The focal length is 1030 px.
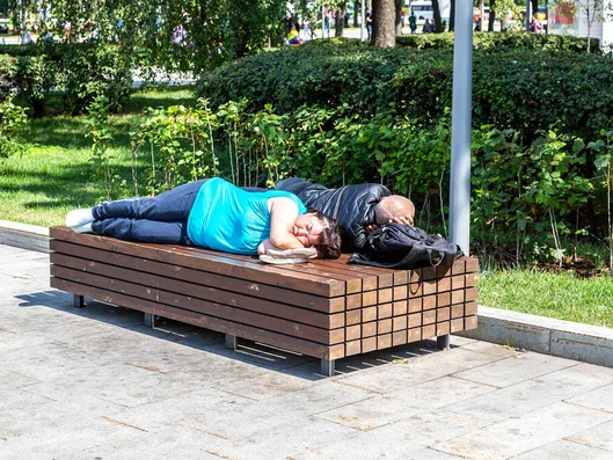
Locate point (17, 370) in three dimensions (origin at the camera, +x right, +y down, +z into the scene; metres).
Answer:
(-1.63, 0.79, 5.85)

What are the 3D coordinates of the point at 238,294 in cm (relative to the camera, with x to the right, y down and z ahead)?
(-39, 37, 598)

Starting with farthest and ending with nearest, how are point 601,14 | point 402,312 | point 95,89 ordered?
point 601,14 > point 95,89 > point 402,312

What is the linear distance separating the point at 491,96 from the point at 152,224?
3.09 meters

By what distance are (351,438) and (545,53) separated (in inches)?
213

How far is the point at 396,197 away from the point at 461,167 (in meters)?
0.70

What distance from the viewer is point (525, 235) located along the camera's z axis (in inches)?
315

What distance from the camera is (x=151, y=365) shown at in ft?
19.5

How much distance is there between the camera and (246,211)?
6.37 metres

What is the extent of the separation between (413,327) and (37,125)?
545 inches

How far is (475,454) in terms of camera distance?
4.50 metres

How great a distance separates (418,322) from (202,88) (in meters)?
5.57

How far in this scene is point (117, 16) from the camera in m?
16.4

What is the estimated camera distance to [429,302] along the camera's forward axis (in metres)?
5.98

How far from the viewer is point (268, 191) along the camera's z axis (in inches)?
256

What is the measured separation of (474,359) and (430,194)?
329 cm

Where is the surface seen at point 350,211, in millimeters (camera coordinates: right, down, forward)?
(277, -117, 6518)

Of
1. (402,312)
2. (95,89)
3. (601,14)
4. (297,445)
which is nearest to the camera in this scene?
(297,445)

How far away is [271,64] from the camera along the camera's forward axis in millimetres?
10299

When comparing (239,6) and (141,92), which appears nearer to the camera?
(239,6)

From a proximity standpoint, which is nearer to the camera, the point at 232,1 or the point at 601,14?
the point at 232,1

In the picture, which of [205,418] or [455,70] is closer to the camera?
[205,418]

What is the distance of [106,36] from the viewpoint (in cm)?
1735
